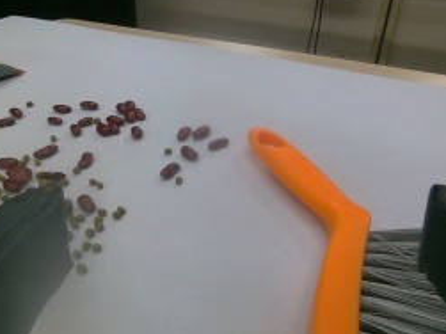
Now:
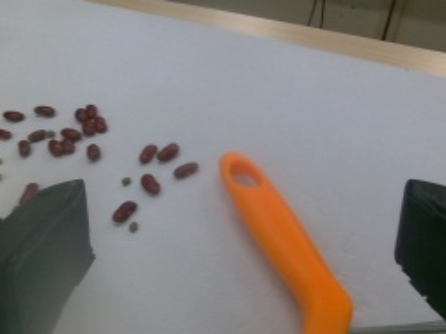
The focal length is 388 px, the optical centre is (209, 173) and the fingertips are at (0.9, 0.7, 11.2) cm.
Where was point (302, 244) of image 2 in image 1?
[324, 184]
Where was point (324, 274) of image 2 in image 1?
[346, 201]
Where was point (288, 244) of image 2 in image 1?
[313, 184]
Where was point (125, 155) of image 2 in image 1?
[164, 134]
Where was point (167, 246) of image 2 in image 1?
[209, 193]
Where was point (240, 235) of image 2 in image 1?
[270, 185]
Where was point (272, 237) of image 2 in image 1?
[299, 180]
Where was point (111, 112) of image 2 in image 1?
[146, 107]
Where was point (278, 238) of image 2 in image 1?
[304, 181]
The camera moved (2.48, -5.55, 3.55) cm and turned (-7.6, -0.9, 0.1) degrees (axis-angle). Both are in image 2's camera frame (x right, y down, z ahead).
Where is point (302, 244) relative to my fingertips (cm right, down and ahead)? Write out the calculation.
In image 1: (324, 184)
Lens distortion: small
Without the rotation = (324, 184) rotated by (7.6, 0.9, -0.1) degrees = (331, 132)
Disparity in y = 132 - 244 = -112 px
Pixels from centre = 132 - 173 = -41 px
Depth = (focal length * move down - pixels from centre * move ahead) / disparity = (388 * (-5.55) - (-41) * 3.55) / (-112) = (-2153.4 - (-145.55)) / (-112) = -2007.85 / (-112) = 17.9 cm
Right of the camera = (x - centre x) * depth / focal length = (302 - 209) * 17.9 / 388 = 4.3 cm
Down from the camera = (y - centre y) * depth / focal length = (244 - 173) * 17.9 / 388 = 3.3 cm
Offset = (right, down, depth) - fingertips = (4.3, 3.3, 17.9) - (0.9, 0.7, 11.2) = (3.4, 2.6, 6.7) cm
Between the fingers? no
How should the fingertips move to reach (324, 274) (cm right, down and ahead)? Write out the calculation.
In image 1: (346, 201)
Lens distortion: small
Without the rotation = (346, 201) rotated by (7.6, 0.9, -0.1) degrees = (353, 149)
Disparity in y = 149 - 274 = -125 px
Pixels from centre = 149 - 173 = -24 px
Depth = (focal length * move down - pixels from centre * move ahead) / disparity = (388 * (-5.55) - (-24) * 3.55) / (-125) = (-2153.4 - (-85.2)) / (-125) = -2068.2 / (-125) = 16.5 cm
Right of the camera = (x - centre x) * depth / focal length = (324 - 209) * 16.5 / 388 = 4.9 cm
Down from the camera = (y - centre y) * depth / focal length = (274 - 173) * 16.5 / 388 = 4.3 cm
Offset = (right, down, depth) - fingertips = (4.9, 4.3, 16.5) - (0.9, 0.7, 11.2) = (4.0, 3.6, 5.3) cm
Between the fingers? no
